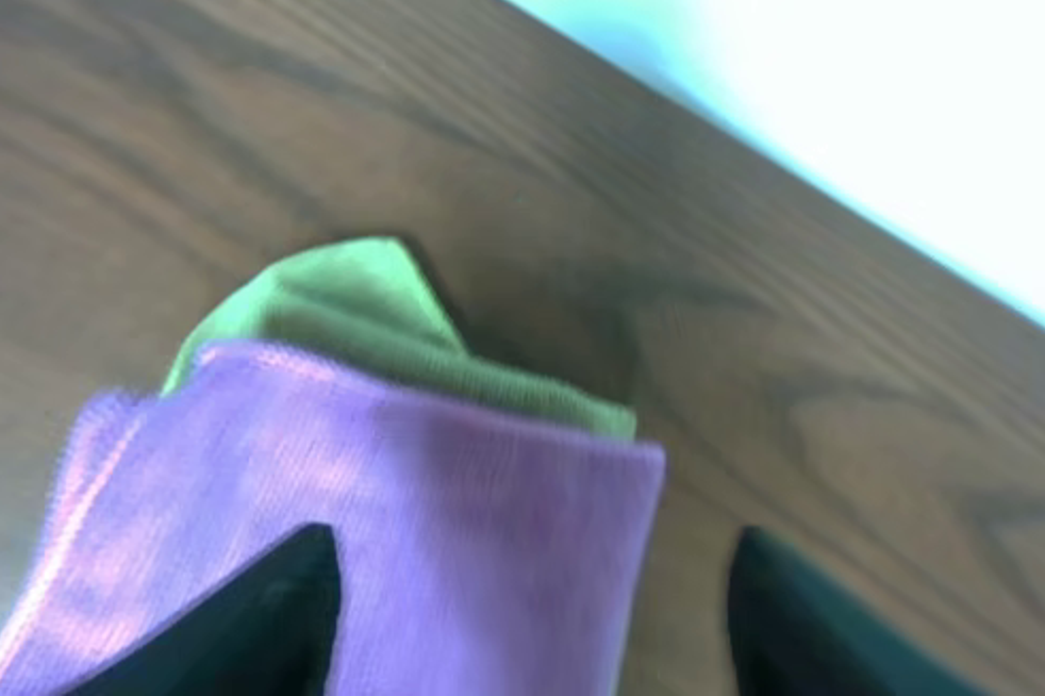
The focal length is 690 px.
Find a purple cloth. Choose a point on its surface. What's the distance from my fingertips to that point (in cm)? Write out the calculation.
Where the fingertips would meet: at (520, 558), depth ~ 9.5 cm
Purple cloth: at (486, 507), depth ~ 19.4 cm
Forward = object depth - fingertip depth = 19.4 - 9.5 = 9.9 cm
Right of the fingertips ~ -1.0 cm
Down from the fingertips ~ 2.1 cm
Total distance = sqrt(forward**2 + right**2 + down**2) = sqrt(9.9**2 + (-1.0)**2 + 2.1**2) = 10.2 cm
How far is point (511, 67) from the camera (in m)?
0.287
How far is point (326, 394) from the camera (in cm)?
18.8
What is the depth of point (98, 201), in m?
0.232
